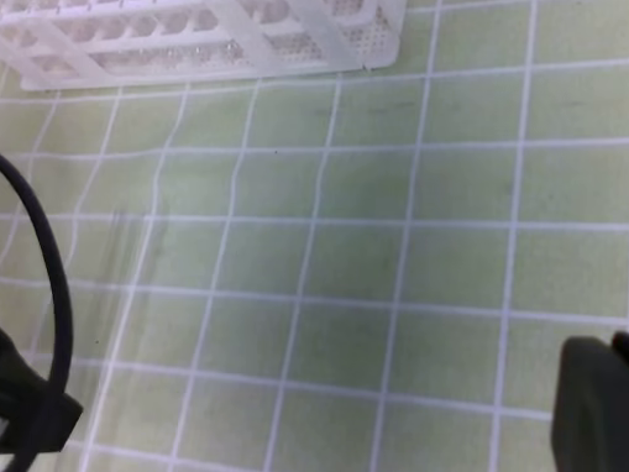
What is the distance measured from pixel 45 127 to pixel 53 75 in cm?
3.2

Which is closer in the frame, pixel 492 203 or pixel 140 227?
pixel 492 203

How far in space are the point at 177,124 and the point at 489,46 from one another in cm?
17.5

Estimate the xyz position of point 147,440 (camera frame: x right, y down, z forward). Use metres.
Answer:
(-0.078, 0.096, 0.354)

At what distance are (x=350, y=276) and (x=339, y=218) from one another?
0.031 m

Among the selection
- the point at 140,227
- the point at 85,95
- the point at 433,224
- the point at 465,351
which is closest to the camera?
the point at 465,351

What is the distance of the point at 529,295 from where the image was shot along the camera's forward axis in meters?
0.311

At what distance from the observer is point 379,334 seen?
33.0cm

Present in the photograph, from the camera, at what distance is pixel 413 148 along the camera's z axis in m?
0.359

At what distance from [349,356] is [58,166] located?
0.223 meters

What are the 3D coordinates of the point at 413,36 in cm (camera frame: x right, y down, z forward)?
(5.0, -10.2, 38.3)

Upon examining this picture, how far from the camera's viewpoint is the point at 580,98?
1.100 feet

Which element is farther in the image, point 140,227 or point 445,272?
point 140,227

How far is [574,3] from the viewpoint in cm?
35.5

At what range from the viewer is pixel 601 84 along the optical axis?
334 mm

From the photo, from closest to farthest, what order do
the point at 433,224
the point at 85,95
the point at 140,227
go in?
the point at 433,224
the point at 140,227
the point at 85,95

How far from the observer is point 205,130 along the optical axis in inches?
16.26

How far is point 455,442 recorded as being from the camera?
30.0 centimetres

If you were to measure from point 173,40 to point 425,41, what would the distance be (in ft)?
0.434

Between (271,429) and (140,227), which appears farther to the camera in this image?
(140,227)

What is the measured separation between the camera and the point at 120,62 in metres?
0.433

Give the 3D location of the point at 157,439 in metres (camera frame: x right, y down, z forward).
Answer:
(-0.073, 0.095, 0.352)

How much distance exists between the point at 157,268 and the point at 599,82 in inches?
9.11
